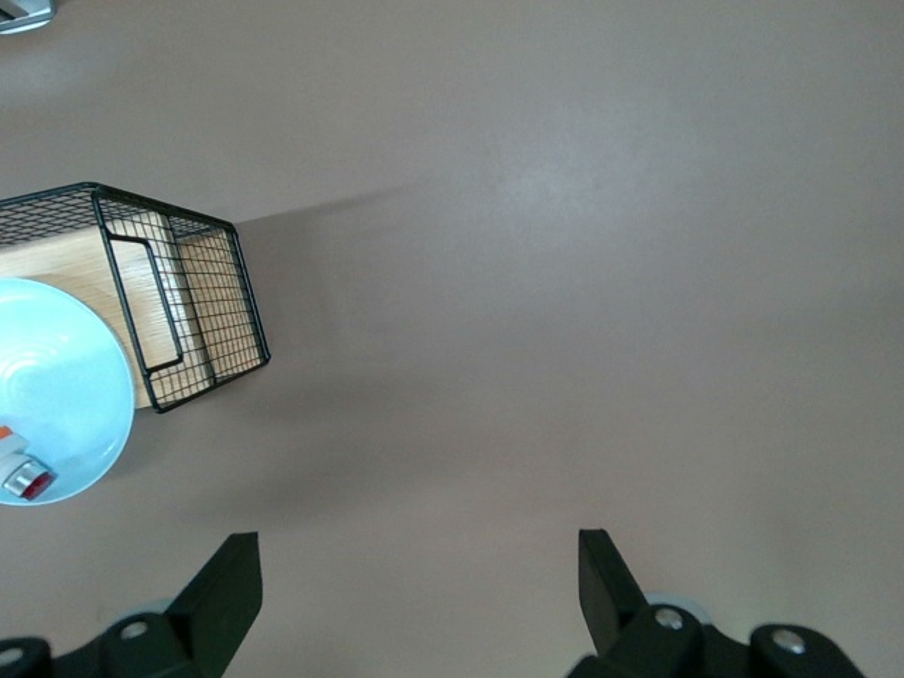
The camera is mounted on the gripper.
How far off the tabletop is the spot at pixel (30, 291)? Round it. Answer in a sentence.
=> The spot at pixel (30, 291) is 17 cm above the tabletop.
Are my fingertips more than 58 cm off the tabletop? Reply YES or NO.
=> NO.
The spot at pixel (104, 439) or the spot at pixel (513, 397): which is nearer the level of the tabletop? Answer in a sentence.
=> Of the spot at pixel (104, 439) and the spot at pixel (513, 397), the spot at pixel (513, 397) is lower.
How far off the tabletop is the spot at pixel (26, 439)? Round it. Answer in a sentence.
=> The spot at pixel (26, 439) is 16 cm above the tabletop.
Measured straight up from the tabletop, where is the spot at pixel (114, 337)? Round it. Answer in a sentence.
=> The spot at pixel (114, 337) is 18 cm above the tabletop.
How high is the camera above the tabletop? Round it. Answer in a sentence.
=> The camera is 61 cm above the tabletop.
